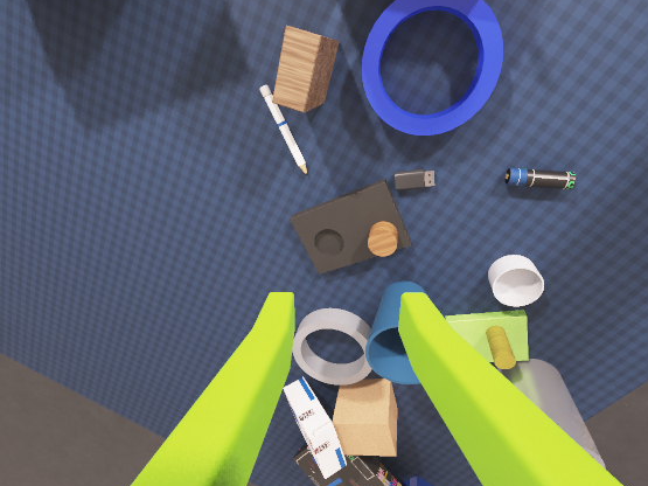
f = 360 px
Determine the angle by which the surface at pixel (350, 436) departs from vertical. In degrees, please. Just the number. 90
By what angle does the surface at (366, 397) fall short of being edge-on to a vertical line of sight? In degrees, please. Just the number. 0
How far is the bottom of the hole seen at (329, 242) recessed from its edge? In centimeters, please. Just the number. 0.6
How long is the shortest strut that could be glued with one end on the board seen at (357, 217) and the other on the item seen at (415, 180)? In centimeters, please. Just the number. 0.5
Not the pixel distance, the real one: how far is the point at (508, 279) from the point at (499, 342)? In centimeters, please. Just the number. 6.2
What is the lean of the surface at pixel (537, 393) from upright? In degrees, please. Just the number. 0
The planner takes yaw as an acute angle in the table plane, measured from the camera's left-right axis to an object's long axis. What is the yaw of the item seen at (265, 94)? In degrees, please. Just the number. 64
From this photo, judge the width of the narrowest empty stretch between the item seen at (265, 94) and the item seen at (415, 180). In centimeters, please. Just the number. 8.2
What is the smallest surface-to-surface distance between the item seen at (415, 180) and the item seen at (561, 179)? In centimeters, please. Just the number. 5.8
